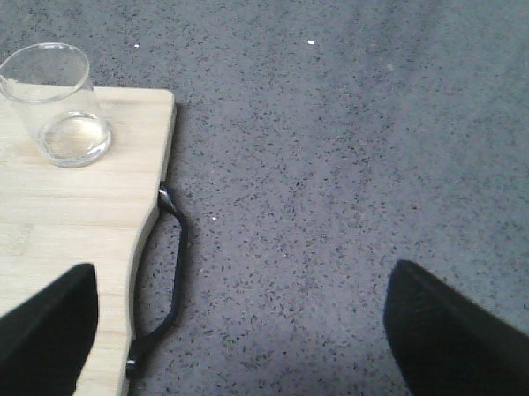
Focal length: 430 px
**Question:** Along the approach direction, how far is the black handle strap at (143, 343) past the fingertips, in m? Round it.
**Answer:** ~0.07 meters.

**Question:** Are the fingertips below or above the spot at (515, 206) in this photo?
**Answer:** Below.

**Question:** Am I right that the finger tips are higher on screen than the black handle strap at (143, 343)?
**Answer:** Yes.

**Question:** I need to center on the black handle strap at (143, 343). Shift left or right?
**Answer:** Left.

